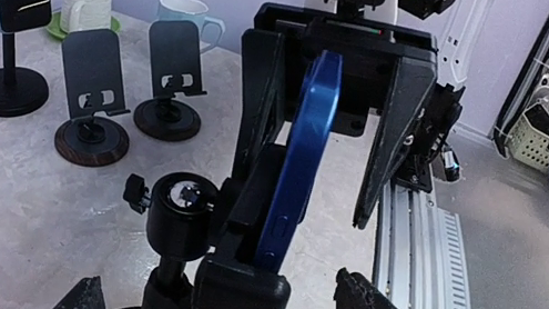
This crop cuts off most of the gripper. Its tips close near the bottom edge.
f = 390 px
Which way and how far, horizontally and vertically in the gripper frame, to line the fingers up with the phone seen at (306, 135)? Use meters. Aligning the claw with the phone seen at (306, 135) in gripper coordinates takes 0.019 m to the right and 0.042 m up.
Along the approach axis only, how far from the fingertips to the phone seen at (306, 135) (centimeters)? The phone seen at (306, 135) lies ahead of the gripper tips, along the gripper axis, by 1.3 cm.
